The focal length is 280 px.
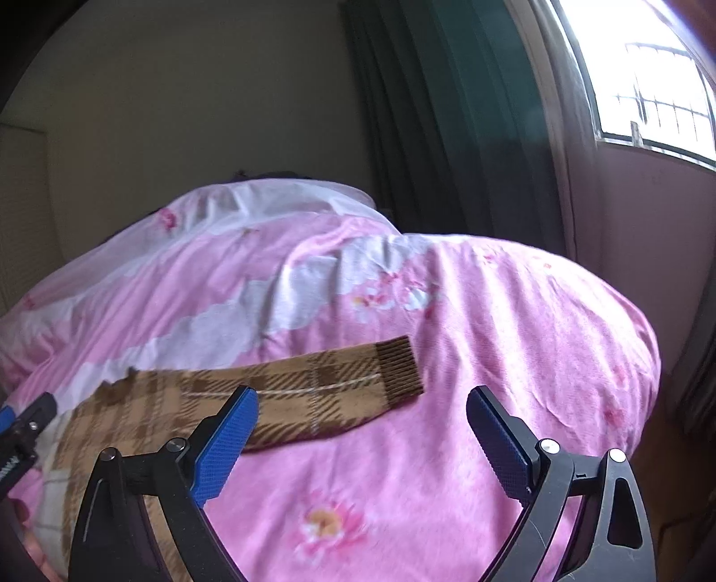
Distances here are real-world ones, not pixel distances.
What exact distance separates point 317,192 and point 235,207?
229 mm

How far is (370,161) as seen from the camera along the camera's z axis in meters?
2.342

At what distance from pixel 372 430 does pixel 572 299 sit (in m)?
0.333

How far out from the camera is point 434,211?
5.819 ft

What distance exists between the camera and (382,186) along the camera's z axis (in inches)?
87.06

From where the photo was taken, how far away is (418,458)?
0.229 metres

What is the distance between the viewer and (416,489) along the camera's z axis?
20.1 cm

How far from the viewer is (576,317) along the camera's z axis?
0.965 feet

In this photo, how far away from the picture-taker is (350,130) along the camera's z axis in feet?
7.084

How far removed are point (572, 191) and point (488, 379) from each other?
1.006 metres

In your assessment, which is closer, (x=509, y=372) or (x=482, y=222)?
(x=509, y=372)

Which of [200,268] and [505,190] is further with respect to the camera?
[505,190]

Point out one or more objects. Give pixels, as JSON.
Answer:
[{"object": "bright window", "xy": [649, 80]}]

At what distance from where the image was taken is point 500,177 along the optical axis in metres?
1.114

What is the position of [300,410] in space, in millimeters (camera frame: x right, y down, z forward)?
(-71, 118, 293)

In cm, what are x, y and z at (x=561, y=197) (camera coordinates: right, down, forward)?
(82.4, -45.4, 85.5)

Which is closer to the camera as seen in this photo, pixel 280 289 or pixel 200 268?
pixel 280 289

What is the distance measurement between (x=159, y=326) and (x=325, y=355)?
0.368m
